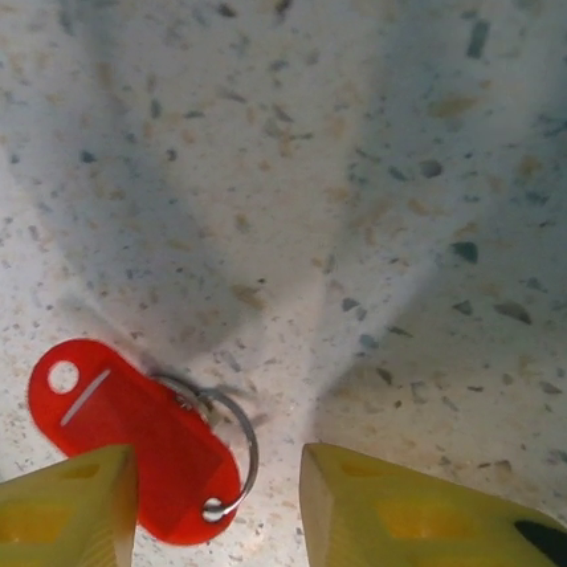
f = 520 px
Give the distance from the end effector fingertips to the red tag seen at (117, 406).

Approx. 0.9 inches

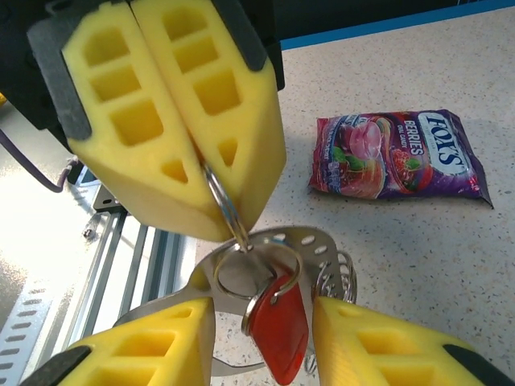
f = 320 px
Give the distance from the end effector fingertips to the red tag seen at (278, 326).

Approx. 0.4 inches

